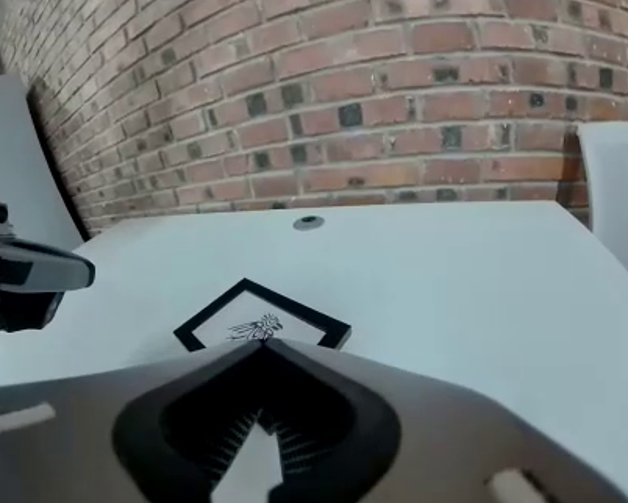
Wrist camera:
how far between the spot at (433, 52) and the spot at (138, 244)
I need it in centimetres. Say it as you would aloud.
Seventy-three centimetres.

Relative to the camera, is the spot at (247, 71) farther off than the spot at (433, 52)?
Yep.

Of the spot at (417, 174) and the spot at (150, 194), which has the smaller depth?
The spot at (417, 174).

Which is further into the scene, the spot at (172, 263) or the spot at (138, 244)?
The spot at (138, 244).

